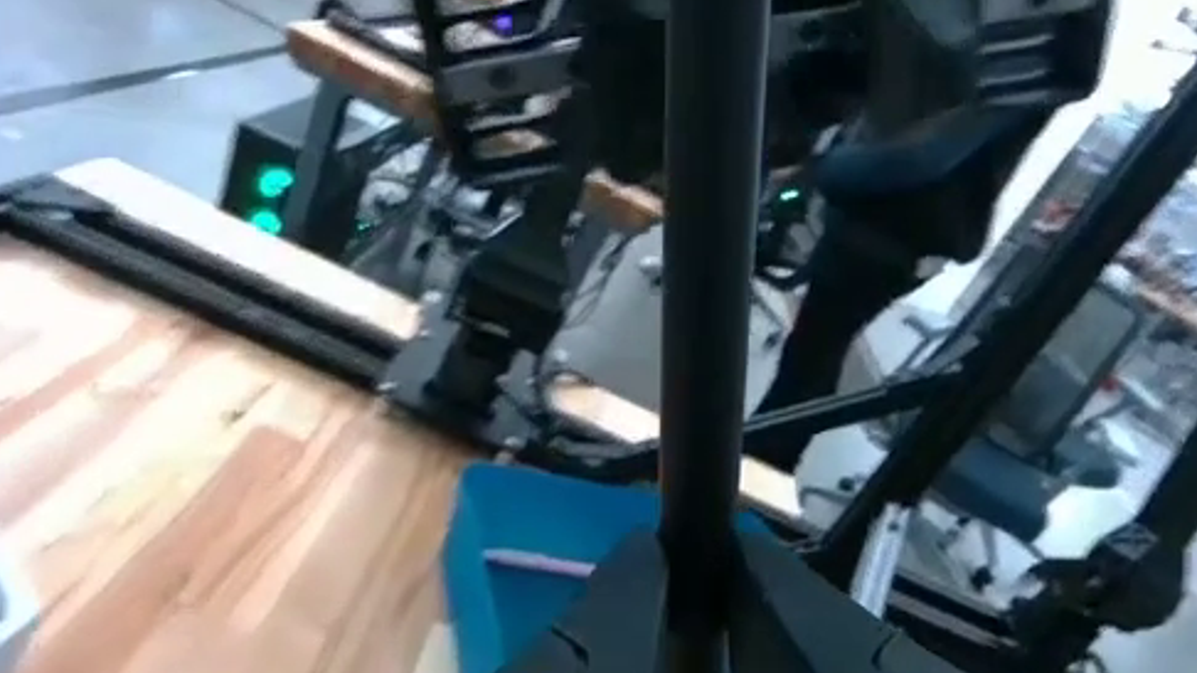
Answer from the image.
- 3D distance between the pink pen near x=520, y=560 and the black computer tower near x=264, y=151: 67.3 in
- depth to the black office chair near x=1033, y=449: 105.1 in
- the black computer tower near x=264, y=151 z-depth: 74.0 in
